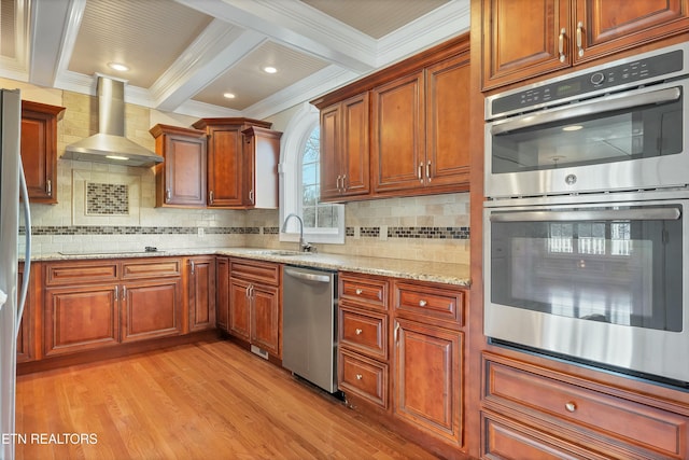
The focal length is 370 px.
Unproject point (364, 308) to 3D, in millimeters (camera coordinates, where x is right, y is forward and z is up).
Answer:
(123, 2318, -487)

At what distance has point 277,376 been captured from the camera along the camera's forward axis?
2.99 meters

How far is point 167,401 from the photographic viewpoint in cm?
257

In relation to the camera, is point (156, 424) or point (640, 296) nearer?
point (640, 296)

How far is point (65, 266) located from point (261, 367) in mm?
1890

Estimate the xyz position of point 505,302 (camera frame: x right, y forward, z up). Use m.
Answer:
(0.71, 1.66, -0.32)

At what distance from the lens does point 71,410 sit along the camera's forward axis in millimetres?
2426

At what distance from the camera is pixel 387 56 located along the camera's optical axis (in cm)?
308

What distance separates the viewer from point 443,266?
244 cm

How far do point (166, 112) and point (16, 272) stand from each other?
3364 millimetres

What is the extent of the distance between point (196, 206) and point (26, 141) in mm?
1575

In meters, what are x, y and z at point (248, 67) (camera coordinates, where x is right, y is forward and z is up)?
(-0.92, 3.56, 1.55)

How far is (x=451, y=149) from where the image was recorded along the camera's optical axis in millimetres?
2248

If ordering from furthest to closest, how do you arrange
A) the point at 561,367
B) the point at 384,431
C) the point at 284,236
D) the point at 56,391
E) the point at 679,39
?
1. the point at 284,236
2. the point at 56,391
3. the point at 384,431
4. the point at 561,367
5. the point at 679,39

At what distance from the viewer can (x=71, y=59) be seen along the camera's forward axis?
136 inches

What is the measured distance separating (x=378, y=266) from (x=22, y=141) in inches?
131

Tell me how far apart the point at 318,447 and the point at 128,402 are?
1.42 metres

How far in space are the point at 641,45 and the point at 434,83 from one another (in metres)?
1.16

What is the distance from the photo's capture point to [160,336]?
12.1 ft

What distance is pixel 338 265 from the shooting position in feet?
8.20

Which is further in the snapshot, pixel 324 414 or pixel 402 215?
pixel 402 215

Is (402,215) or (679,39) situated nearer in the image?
(679,39)

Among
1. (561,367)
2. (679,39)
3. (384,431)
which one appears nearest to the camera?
(679,39)
